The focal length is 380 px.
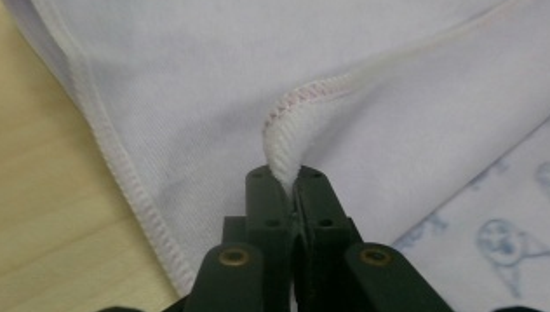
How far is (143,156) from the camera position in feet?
0.359

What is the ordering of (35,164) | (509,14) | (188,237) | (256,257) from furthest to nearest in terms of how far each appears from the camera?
(509,14) → (35,164) → (188,237) → (256,257)

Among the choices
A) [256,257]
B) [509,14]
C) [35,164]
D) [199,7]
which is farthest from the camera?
[509,14]

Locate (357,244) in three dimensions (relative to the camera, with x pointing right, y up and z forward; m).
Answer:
(0.016, -0.017, 0.074)

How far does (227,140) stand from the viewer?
129 mm

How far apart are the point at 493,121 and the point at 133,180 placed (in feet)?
0.544

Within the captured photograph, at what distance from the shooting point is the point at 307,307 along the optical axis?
0.079 meters

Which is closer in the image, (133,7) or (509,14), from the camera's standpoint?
(133,7)

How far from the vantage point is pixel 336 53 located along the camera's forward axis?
18.0 cm

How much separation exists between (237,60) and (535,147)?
0.150m

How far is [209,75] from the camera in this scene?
0.476 feet

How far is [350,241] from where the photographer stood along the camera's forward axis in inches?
3.04

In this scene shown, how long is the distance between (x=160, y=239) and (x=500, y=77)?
191 millimetres

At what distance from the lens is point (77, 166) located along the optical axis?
12.4 cm

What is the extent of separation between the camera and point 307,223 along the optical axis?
3.15 inches

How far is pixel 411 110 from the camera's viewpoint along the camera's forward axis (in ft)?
0.568

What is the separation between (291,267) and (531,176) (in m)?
0.148

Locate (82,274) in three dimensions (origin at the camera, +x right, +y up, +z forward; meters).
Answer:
(-0.057, -0.035, 0.106)

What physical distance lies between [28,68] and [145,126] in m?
0.065

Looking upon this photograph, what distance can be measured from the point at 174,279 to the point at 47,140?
0.243 feet

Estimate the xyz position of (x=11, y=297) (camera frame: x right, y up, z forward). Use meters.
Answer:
(-0.074, -0.039, 0.098)

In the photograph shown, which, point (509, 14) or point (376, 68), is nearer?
point (376, 68)
